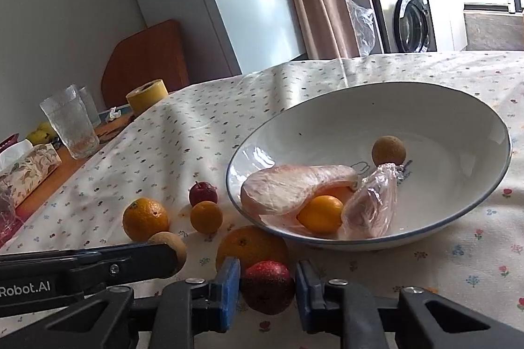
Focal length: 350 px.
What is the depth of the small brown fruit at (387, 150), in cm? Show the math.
Physical size ≈ 2.6 cm
Opposite edges: (371, 150), (406, 150)
Size in pixels = 406 - 371 = 35 px
Depth = focal length × physical size / size in pixels = 350 × 2.6 / 35 = 26.0 cm
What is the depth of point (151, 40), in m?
1.20
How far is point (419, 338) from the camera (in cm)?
6.7
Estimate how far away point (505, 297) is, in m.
0.14
